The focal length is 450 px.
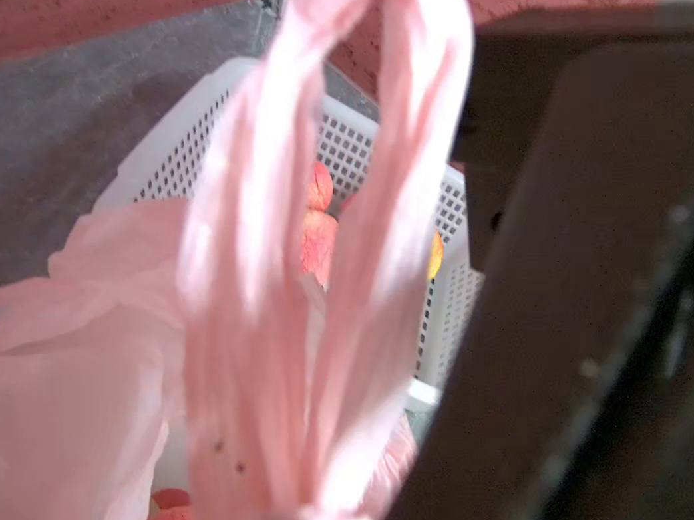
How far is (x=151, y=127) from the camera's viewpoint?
1.701 feet

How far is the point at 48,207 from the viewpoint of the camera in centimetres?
42.9

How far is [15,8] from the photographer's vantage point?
48.8 cm

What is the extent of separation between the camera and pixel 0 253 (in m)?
0.40

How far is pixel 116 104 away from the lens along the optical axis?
51.9 cm

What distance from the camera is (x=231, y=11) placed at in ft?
2.26

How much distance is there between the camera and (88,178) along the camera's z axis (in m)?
0.46

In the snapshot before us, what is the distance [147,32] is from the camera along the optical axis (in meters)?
0.60

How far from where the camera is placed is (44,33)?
0.53m
